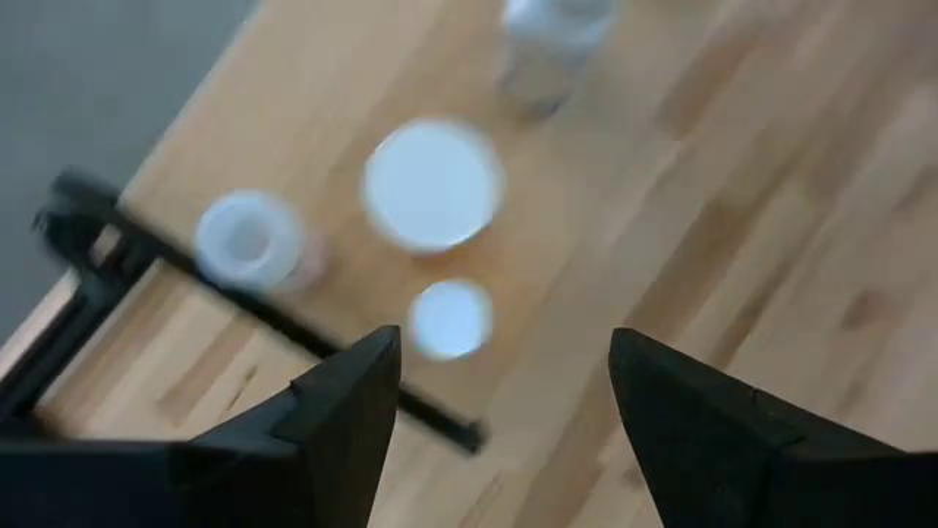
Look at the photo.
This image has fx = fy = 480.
How far sideways must you move the gripper to be aligned with the small pink bottle near (258, 245)? Round it. Tell me briefly.
My estimate is 3 inches to the left.
Work out whether, in its camera frame, the gripper shifts up or down to point straight at the orange bottle near (433, 185). Tell me briefly.
Up from the camera's view.
Relative to the hand, does the orange bottle near (433, 185) fall on the left or right? Tell me briefly.
Pretty sure it's left.
